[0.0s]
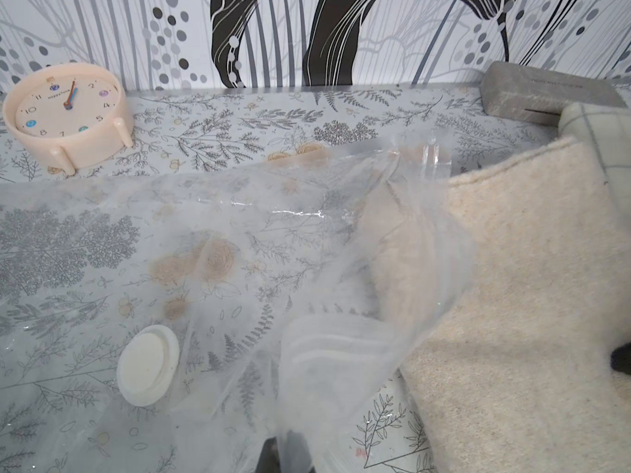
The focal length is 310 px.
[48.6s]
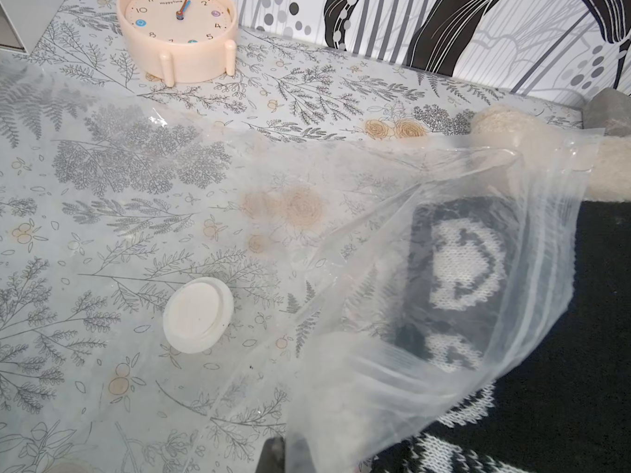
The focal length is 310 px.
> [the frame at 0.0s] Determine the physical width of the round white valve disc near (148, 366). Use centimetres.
5.0 cm or so.
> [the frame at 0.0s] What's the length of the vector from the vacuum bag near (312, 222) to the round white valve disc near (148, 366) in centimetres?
The distance is about 20.3 cm.
